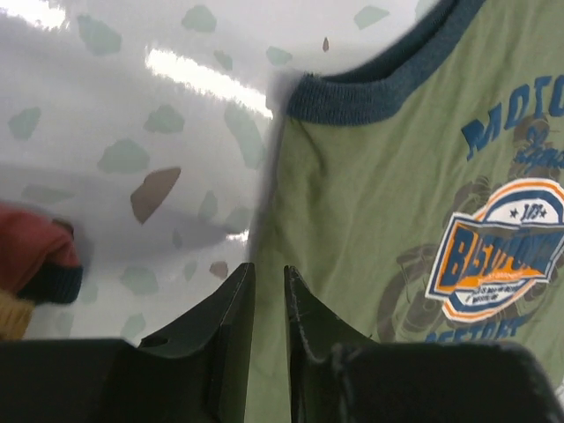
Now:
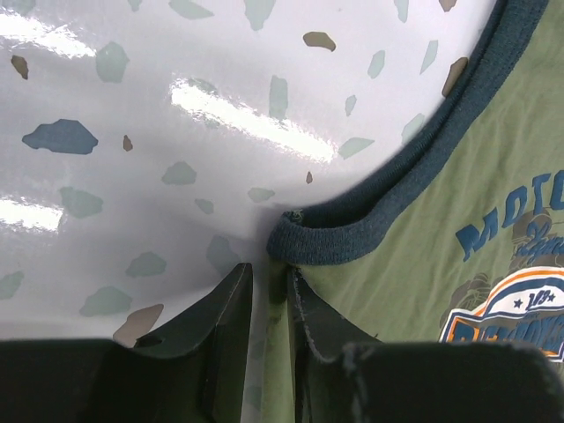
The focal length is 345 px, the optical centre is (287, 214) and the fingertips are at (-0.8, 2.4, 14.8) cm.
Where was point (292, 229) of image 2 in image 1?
[316, 84]
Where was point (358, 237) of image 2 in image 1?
[379, 95]
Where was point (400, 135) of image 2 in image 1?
[414, 10]
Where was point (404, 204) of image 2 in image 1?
[417, 81]
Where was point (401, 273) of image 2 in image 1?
[409, 164]
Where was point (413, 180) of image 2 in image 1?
[428, 53]
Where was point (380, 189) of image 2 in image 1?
[395, 63]
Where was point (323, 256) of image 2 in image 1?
[345, 114]
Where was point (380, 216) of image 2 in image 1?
[399, 80]
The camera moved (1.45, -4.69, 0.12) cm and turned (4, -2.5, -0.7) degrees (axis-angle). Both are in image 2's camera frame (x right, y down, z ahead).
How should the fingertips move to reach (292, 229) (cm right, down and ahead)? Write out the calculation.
In image 1: (316, 84)
Lens distortion: small
Corrected for the turn = (316, 84) rotated by (-4, 2.5, 0.7) degrees = (332, 111)
Shift in y = 111 - 229 = -118 px
Pixels from centre = 111 - 214 = -103 px
Depth = (focal length · move down - pixels from centre · move ahead) / shift = (345 · (-4.69) - (-103) · 0.12) / (-118) = (-1618.05 - (-12.36)) / (-118) = -1605.69 / (-118) = 13.6 cm
Right of the camera = (x - centre x) · depth / focal length = (292 - 287) · 13.6 / 345 = 0.2 cm
Down from the camera = (y - centre y) · depth / focal length = (229 - 214) · 13.6 / 345 = 0.6 cm
From the fingertips = (right, down, depth) - fingertips = (0.2, 0.6, 13.6) - (-0.8, 2.4, 14.8) = (1.0, -1.8, -1.2) cm
Between the fingers? no
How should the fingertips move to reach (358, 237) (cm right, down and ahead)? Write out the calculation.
In image 1: (379, 95)
Lens distortion: small
Corrected for the turn = (379, 95) rotated by (-4, 2.5, 0.7) degrees = (394, 121)
Shift in y = 121 - 237 = -116 px
Pixels from centre = 121 - 214 = -93 px
Depth = (focal length · move down - pixels from centre · move ahead) / shift = (345 · (-4.69) - (-93) · 0.12) / (-116) = (-1618.05 - (-11.16)) / (-116) = -1606.89 / (-116) = 13.9 cm
Right of the camera = (x - centre x) · depth / focal length = (358 - 287) · 13.9 / 345 = 2.9 cm
Down from the camera = (y - centre y) · depth / focal length = (237 - 214) · 13.9 / 345 = 0.9 cm
From the fingertips = (right, down, depth) - fingertips = (2.9, 0.9, 13.9) - (-0.8, 2.4, 14.8) = (3.7, -1.5, -0.9) cm
Between the fingers? maybe
